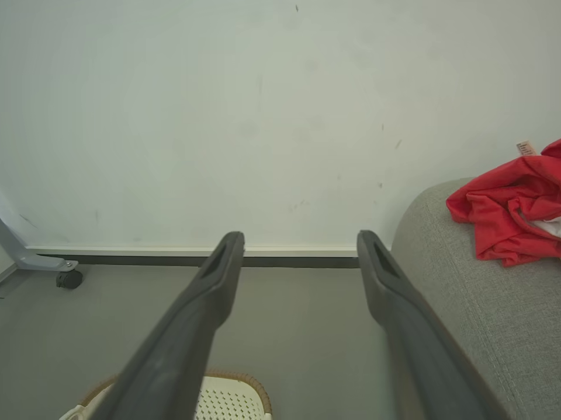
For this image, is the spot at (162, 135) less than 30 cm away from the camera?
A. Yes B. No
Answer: B
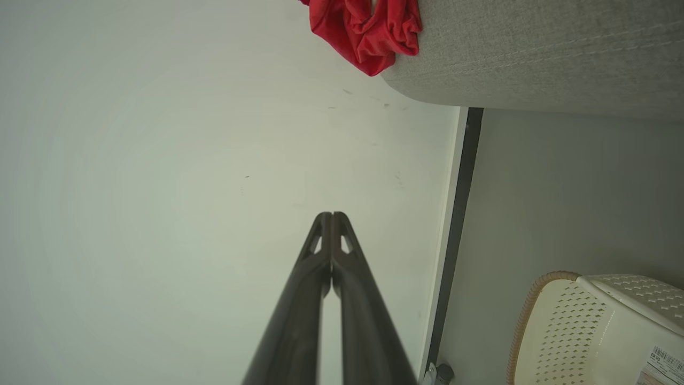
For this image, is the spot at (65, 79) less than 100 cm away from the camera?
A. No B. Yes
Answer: B
